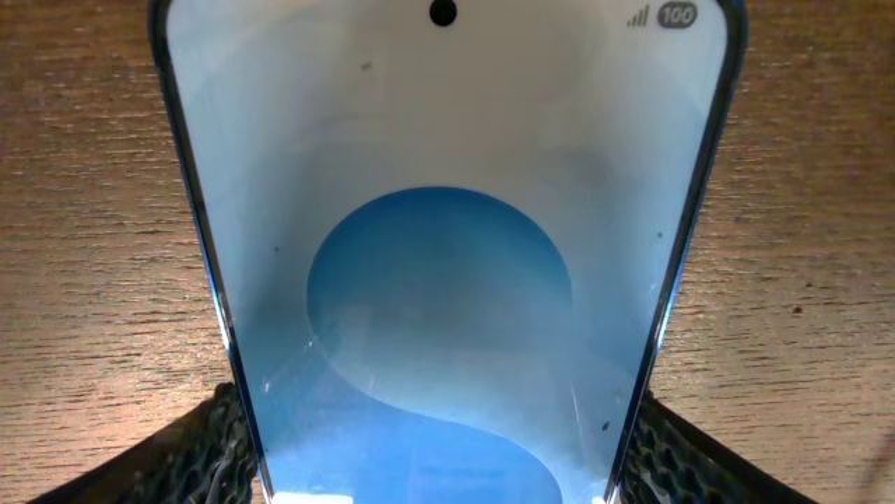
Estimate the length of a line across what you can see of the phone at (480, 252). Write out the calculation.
Real span ≈ 7.3 cm
Edge pixels: (203, 252), (684, 252)
Span in pixels = 684 - 203 = 481 px
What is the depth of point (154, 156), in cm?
7.3
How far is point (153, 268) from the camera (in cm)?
8.2
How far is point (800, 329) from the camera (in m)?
0.09
